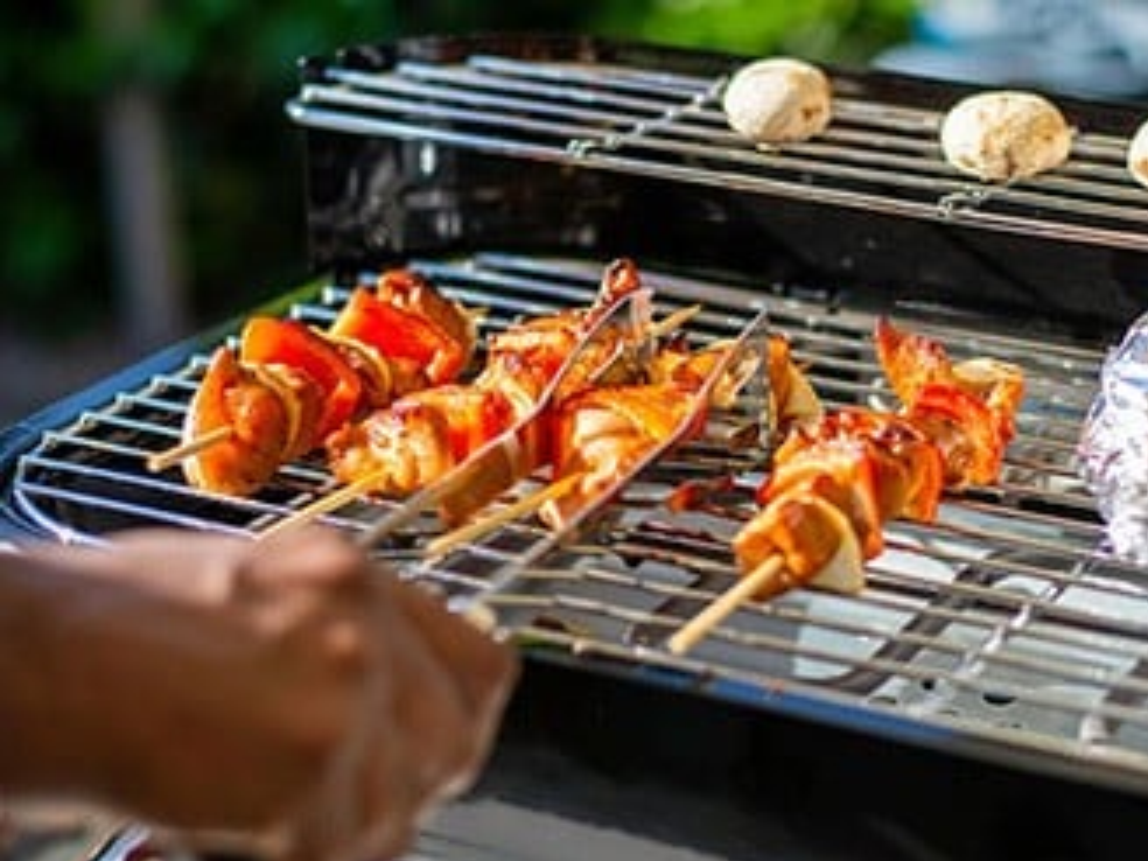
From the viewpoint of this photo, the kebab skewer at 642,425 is 51.8 inches away.
